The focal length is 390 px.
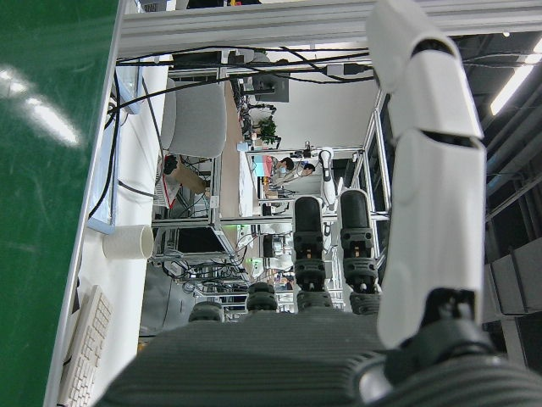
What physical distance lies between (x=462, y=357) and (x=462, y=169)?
43mm

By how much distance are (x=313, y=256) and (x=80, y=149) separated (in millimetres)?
220

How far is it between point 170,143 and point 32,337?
66.93 inches

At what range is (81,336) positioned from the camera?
0.792m

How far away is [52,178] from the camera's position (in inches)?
11.29

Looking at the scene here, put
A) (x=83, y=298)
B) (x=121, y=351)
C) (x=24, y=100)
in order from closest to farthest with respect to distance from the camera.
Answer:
(x=24, y=100) → (x=83, y=298) → (x=121, y=351)

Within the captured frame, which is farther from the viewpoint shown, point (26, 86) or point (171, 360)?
point (26, 86)

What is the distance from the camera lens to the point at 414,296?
9.6 centimetres

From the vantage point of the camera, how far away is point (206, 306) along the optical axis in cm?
22.0

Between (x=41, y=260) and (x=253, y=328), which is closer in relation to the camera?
(x=253, y=328)

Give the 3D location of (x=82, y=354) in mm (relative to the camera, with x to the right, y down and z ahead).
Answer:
(-382, 299, 788)

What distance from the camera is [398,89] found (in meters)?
0.111

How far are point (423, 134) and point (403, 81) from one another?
0.019m

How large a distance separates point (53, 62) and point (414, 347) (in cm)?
32.3

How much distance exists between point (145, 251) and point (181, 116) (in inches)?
42.51

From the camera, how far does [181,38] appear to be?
567 mm

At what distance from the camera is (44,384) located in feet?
0.909

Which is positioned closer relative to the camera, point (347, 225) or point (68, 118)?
point (347, 225)

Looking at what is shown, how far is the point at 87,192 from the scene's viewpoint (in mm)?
337

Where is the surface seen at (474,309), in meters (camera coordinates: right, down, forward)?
(0.048, 0.024, 0.093)

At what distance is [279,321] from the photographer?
12.4cm

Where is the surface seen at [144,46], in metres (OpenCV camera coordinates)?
(-0.186, -0.233, 0.571)

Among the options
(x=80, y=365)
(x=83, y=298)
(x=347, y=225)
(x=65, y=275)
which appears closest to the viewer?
(x=347, y=225)
